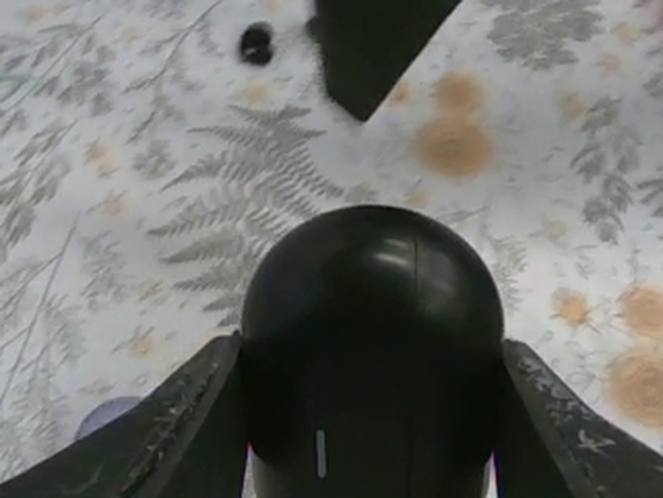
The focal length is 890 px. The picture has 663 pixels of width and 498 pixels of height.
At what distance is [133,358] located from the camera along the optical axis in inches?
16.96

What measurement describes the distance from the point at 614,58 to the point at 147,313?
314mm

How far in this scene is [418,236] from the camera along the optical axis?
0.124m

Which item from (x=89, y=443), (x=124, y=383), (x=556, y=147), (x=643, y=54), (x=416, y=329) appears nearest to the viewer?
(x=89, y=443)

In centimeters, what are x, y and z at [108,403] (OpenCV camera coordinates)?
(-9.6, 6.7, 39.1)

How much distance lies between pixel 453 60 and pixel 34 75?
25.2 cm

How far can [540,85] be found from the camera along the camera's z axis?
1.713ft

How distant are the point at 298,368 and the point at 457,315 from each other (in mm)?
24

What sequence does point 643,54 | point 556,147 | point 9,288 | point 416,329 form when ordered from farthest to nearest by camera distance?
point 643,54
point 556,147
point 9,288
point 416,329

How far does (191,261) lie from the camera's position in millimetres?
461

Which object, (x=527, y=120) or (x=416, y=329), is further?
(x=527, y=120)

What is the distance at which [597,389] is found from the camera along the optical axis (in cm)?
41.1

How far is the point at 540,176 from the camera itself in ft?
1.586

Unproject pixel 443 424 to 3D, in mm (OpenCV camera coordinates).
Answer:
(16, 25, 128)

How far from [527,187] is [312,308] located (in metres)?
0.377

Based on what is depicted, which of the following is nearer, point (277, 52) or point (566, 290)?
point (566, 290)

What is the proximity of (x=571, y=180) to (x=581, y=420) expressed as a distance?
1.295ft

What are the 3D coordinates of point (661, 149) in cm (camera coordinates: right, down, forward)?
(18.7, -5.6, 49.1)

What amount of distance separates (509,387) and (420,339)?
0.015m

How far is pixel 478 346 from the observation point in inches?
4.94

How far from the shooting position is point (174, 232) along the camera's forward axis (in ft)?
1.546

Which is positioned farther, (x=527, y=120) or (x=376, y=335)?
(x=527, y=120)

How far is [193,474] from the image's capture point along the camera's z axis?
0.335 feet
